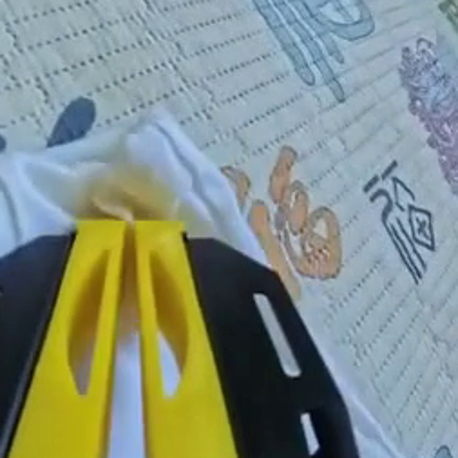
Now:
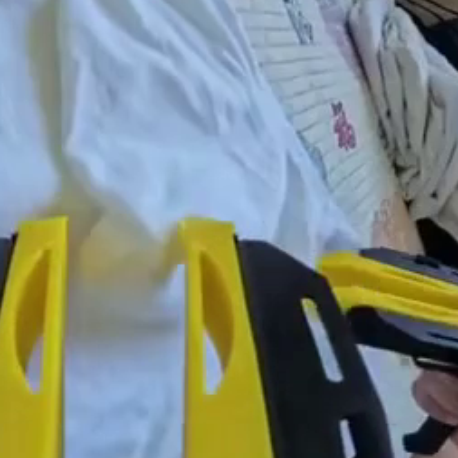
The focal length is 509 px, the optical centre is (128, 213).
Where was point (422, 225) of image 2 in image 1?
out of view
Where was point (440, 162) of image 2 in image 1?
out of view
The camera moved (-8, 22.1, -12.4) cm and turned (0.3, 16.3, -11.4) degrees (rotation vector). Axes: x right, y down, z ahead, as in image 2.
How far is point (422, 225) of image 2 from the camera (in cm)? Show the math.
Same point in image 1: out of view, so can't triangulate
Depth by eye ≈ 65.2 cm
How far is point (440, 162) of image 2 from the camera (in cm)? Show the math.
Same point in image 1: out of view, so can't triangulate
Depth by eye ≈ 56.7 cm
